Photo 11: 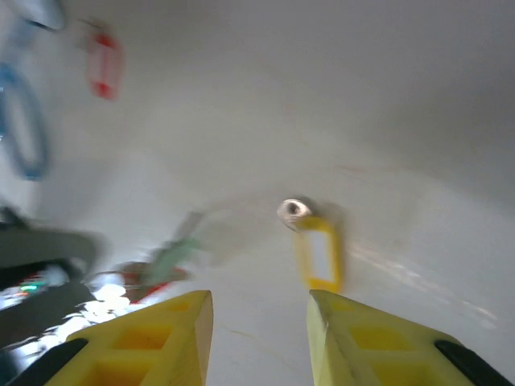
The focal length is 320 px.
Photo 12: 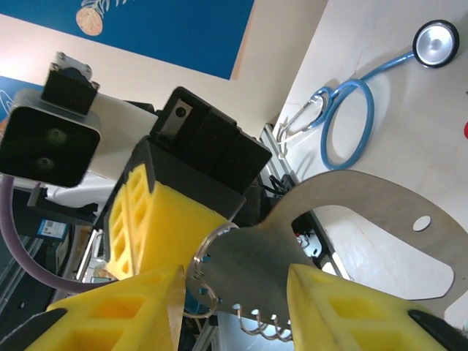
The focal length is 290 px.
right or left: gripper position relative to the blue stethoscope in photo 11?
Right.
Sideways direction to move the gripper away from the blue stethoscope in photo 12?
Left.
